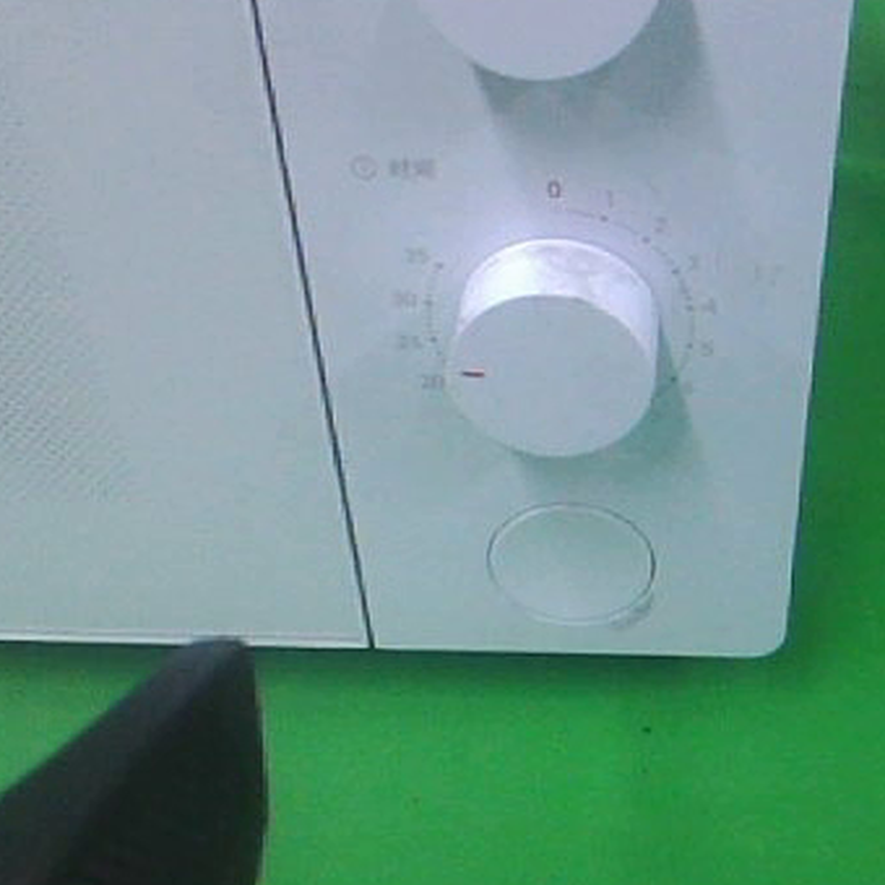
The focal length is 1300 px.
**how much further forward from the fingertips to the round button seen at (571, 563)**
about 14.3 centimeters

